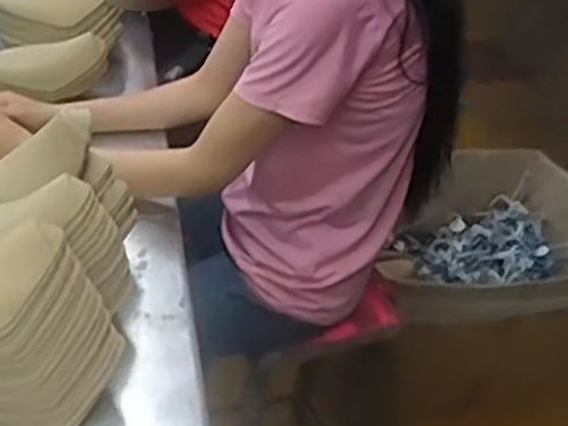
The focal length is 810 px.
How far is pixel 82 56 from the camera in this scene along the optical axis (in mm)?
1194

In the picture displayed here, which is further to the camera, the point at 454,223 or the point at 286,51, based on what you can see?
the point at 454,223

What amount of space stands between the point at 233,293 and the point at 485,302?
2.089ft

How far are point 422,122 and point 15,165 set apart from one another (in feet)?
1.642

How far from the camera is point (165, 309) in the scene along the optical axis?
2.876 ft

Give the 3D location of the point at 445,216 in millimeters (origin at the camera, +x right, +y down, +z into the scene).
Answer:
(381, 9, 1953)

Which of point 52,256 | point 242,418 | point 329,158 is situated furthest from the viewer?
point 242,418

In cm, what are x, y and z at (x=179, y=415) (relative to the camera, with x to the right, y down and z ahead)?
(-9.9, 19.2, 76.9)

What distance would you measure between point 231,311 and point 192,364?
0.300m

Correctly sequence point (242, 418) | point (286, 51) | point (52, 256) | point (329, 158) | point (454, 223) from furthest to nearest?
point (454, 223) > point (242, 418) > point (329, 158) > point (286, 51) > point (52, 256)

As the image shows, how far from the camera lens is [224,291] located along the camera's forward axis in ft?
3.692

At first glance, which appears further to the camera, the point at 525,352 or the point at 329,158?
the point at 525,352

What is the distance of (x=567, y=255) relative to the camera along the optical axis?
6.113 feet

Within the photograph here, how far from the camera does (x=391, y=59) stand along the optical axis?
91.1 centimetres

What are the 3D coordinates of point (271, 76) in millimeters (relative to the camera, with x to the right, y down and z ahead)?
(-14, -151, 898)

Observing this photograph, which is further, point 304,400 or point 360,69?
point 304,400

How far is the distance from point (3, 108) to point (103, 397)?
19.12 inches

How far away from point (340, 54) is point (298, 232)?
0.286 metres

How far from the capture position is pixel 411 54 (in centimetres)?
93.5

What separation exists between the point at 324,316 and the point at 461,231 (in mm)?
938

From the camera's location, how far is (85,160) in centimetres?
84.5

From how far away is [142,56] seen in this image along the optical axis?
4.627 ft

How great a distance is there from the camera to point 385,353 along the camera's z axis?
63.12 inches
